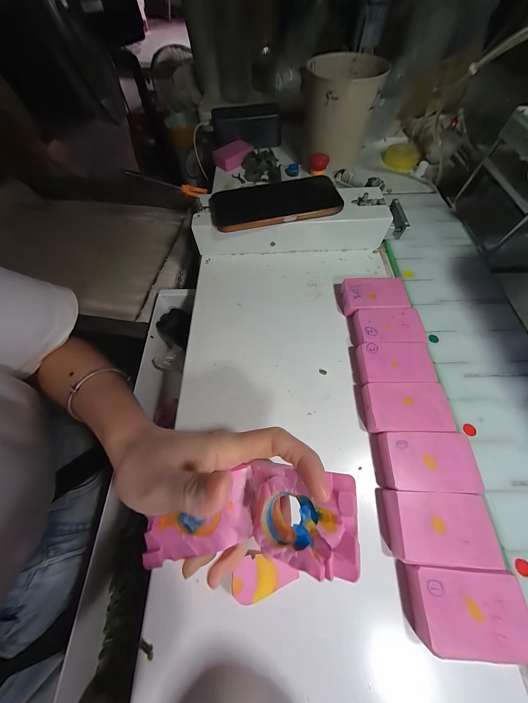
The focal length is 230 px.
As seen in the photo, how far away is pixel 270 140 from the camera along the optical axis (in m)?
0.446

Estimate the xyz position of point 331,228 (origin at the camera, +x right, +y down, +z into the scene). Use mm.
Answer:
(88, -162, 298)

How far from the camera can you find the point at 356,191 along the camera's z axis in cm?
30.7

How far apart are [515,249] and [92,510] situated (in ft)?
2.133

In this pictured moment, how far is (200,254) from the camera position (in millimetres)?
325

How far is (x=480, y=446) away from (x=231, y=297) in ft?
0.969

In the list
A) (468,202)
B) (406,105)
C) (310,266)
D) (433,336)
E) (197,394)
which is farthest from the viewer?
(406,105)

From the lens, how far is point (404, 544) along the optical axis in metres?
0.164

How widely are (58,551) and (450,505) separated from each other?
37.2 cm

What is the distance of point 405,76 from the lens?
1.559 ft

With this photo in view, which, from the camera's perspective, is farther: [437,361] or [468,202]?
[468,202]

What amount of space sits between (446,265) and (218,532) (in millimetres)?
379

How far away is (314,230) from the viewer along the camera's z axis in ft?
0.982

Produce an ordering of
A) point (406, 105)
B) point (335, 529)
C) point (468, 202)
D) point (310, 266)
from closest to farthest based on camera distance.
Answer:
point (335, 529) < point (310, 266) < point (468, 202) < point (406, 105)

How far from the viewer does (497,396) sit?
22.0 centimetres

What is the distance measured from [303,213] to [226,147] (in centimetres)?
28.5

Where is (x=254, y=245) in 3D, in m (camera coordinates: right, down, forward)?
(-0.013, -0.146, 0.311)

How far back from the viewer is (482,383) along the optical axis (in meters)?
0.226

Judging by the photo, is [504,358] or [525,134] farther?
[525,134]

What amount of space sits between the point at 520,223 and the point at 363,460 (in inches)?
13.17

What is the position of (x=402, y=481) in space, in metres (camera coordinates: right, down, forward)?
(0.111, 0.104, 0.181)

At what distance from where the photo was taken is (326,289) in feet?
0.962

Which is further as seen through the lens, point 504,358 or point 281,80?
point 281,80
